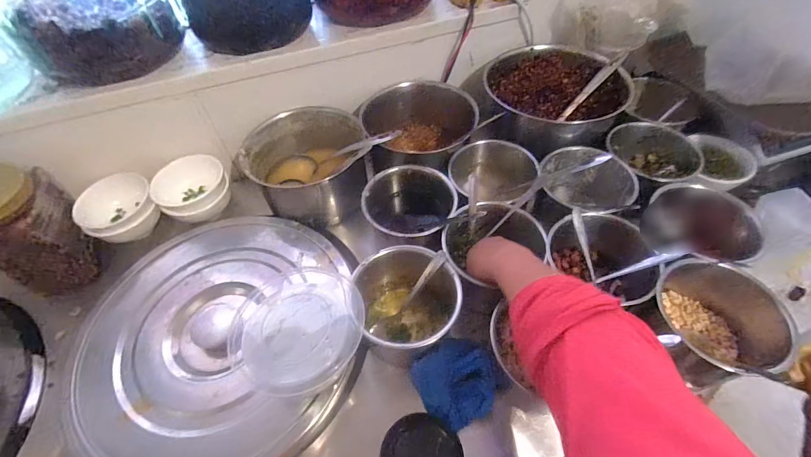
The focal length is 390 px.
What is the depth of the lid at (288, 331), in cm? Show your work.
Opposite edges: (229, 330), (364, 330)
Real span: about 15.1 cm
Span in the image = 364 - 229 = 135 px
Depth = focal length * real span / span in the image = 390 * 15.1 / 135 = 43.6 cm
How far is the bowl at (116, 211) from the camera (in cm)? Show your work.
Opposite edges: (72, 211), (161, 211)
Real span: about 14.9 cm
Span in the image = 161 - 72 = 89 px
Depth = focal length * real span / span in the image = 390 * 14.9 / 89 = 65.3 cm
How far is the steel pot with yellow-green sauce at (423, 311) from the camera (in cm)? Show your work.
Opposite edges: (406, 244), (406, 368)
Real span: about 16.1 cm
Span in the image = 368 - 244 = 124 px
Depth = focal length * real span / span in the image = 390 * 16.1 / 124 = 50.6 cm
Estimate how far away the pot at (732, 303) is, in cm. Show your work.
Opposite edges: (658, 282), (796, 351)
Real span: about 18.4 cm
Span in the image = sqrt((796 - 658)^2 + (351 - 282)^2) = 154 px
Depth = focal length * real span / span in the image = 390 * 18.4 / 154 = 46.6 cm
